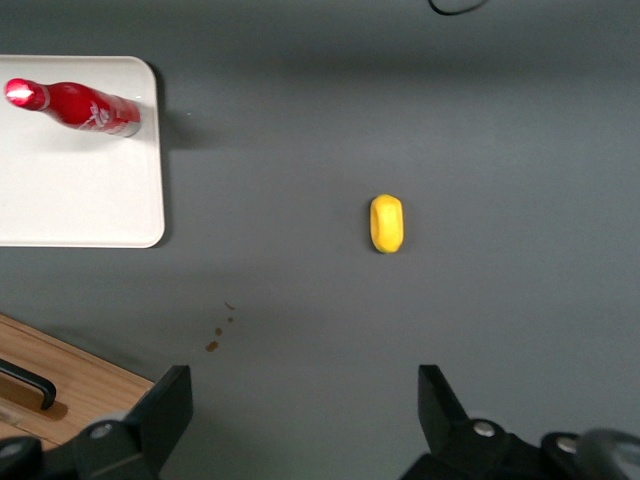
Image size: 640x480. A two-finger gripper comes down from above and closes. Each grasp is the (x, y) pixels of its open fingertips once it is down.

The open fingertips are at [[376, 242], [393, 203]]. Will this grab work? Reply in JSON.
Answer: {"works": false, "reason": "too_narrow"}

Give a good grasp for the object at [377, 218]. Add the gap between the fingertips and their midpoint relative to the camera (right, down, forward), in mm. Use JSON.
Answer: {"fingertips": [[363, 224], [406, 221]], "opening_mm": 61, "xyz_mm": [86, -25, 549]}

